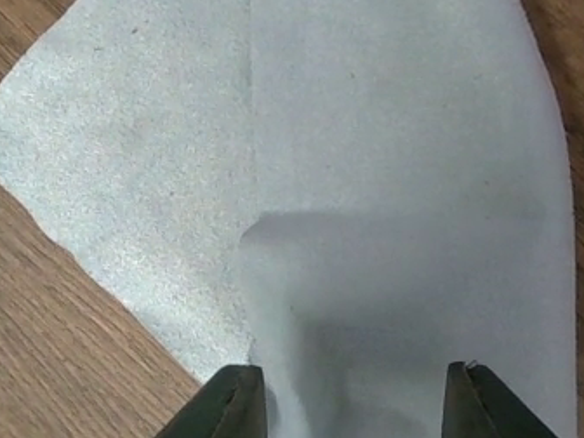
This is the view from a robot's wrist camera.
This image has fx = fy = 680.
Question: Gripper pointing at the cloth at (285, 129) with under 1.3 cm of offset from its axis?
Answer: no

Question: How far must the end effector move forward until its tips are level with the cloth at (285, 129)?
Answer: 3.5 cm

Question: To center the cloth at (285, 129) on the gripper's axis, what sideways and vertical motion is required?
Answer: left: 1.2 cm, up: 2.7 cm

